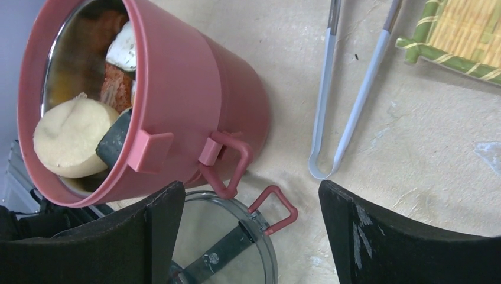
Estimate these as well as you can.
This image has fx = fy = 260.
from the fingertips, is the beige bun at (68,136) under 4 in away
No.
